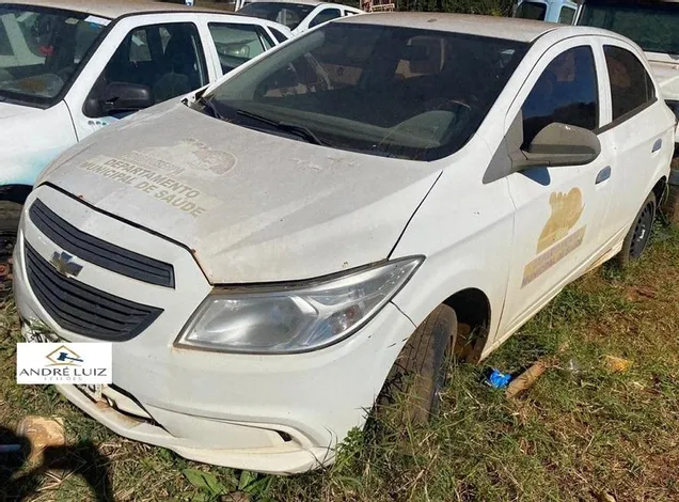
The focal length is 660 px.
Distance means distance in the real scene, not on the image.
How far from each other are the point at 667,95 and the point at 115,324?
529cm

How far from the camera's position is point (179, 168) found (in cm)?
254

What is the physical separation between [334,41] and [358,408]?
2.12m

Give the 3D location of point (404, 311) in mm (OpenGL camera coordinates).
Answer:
(217, -203, -2209)

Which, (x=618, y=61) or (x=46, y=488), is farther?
(x=618, y=61)

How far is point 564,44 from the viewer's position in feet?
10.6

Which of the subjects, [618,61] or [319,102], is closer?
[319,102]

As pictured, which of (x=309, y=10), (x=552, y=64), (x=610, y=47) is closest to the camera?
(x=552, y=64)

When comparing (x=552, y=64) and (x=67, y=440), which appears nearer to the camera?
(x=67, y=440)

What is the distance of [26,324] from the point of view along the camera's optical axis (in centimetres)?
254

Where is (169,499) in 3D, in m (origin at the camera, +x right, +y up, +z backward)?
(-0.63, -0.91, -2.42)

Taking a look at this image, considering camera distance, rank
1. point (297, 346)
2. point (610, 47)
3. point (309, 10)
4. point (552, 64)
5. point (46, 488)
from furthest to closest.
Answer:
point (309, 10) > point (610, 47) > point (552, 64) > point (46, 488) > point (297, 346)

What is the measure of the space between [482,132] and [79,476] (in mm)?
2059

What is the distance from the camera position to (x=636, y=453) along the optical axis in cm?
292

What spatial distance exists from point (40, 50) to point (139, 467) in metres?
2.74

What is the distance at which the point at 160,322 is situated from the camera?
2.08 m

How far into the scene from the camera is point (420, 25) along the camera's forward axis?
3.37 m

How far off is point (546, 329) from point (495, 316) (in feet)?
3.36

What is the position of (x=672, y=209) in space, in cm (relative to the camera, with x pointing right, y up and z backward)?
(284, 35, -561)

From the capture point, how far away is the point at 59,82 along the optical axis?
3.72 m

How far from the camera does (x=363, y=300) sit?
2.13 metres

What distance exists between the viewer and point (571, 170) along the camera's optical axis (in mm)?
3115

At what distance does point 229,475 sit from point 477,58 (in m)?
2.12
